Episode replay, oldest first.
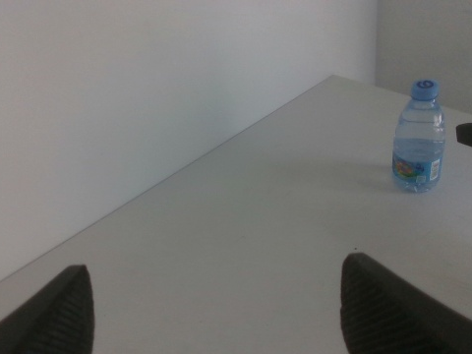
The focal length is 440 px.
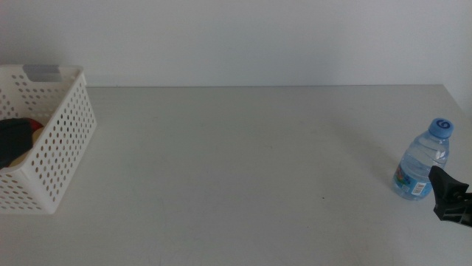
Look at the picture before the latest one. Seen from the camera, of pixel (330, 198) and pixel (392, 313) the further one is pixel (330, 198).
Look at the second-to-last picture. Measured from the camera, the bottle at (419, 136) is 60.3 centimeters away.
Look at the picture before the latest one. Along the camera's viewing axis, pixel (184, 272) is 61.8 centimeters out.
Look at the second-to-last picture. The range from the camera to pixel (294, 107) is 89.6 centimeters.
